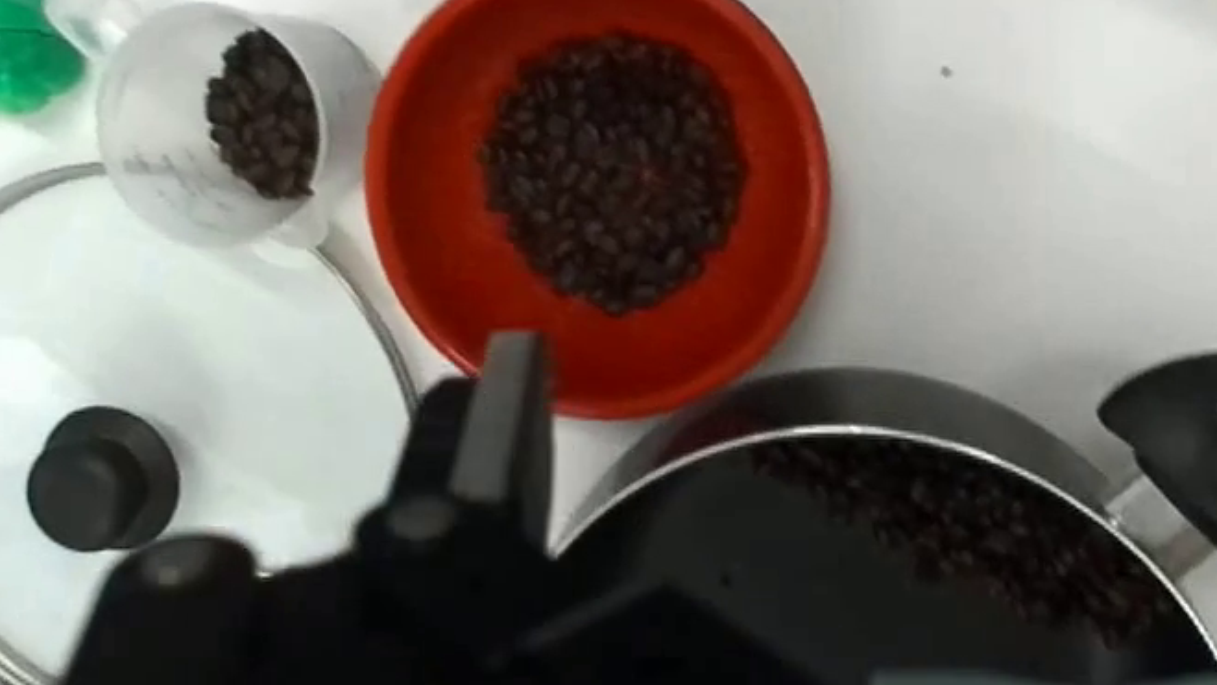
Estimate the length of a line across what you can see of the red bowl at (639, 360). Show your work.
Real span ~ 15.1 cm
Opposite edges: (383, 86), (814, 273)
Span in the image = sqrt((814 - 383)**2 + (273 - 86)**2) = 470 px
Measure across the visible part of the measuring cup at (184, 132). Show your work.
Real span ~ 9.3 cm
Opposite edges: (149, 222), (234, 9)
Span in the image = sqrt((234 - 149)**2 + (222 - 9)**2) = 229 px
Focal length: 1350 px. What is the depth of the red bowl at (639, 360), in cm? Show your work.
Distance from the camera = focal length * real span / span in the image = 1350 * 15.1 / 470 = 43.4 cm
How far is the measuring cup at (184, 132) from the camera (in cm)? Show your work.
Distance from the camera = focal length * real span / span in the image = 1350 * 9.3 / 229 = 54.8 cm
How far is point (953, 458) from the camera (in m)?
0.50
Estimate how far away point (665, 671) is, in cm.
9.1
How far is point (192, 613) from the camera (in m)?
0.10
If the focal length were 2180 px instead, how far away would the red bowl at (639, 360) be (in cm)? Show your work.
Distance from the camera = focal length * real span / span in the image = 2180 * 15.1 / 470 = 70.0 cm
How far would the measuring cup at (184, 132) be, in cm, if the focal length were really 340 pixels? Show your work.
Distance from the camera = focal length * real span / span in the image = 340 * 9.3 / 229 = 13.8 cm
